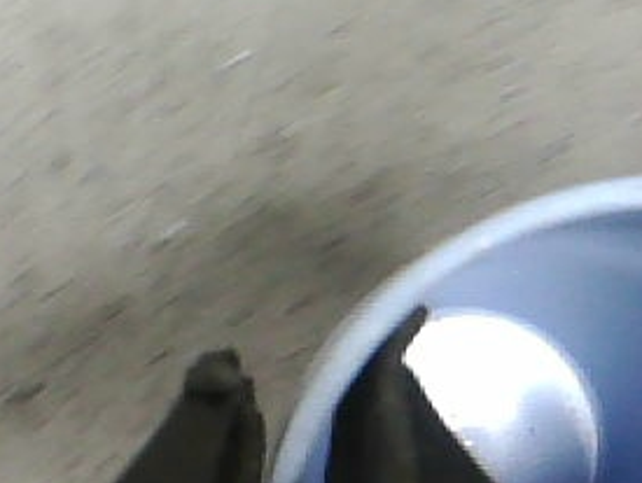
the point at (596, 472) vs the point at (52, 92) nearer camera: the point at (596, 472)
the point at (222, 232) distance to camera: 0.257 meters
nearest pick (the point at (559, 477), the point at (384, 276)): the point at (559, 477)
